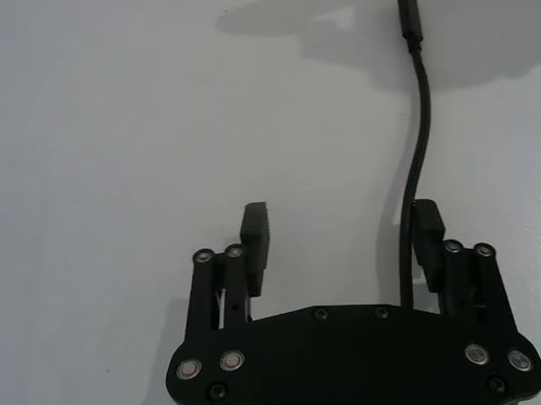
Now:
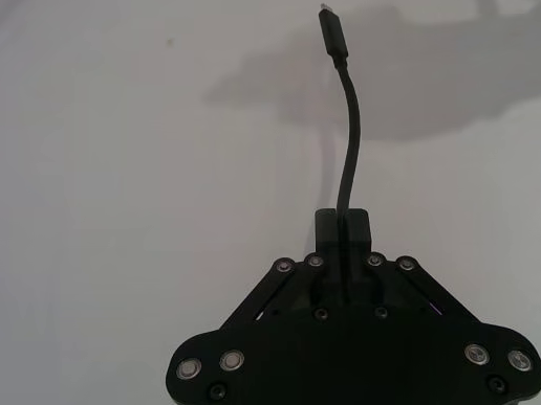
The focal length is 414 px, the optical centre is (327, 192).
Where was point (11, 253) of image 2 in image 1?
out of view
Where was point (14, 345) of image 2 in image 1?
out of view
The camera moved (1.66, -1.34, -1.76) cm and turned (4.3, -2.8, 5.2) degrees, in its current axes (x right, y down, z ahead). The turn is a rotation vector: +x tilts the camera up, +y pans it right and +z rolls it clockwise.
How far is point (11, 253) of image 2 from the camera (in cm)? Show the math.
Same point in image 1: out of view, so can't triangulate
Depth by eye ≈ 25.3 cm
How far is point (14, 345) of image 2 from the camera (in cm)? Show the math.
Same point in image 1: out of view, so can't triangulate
Depth by eye ≈ 22.1 cm
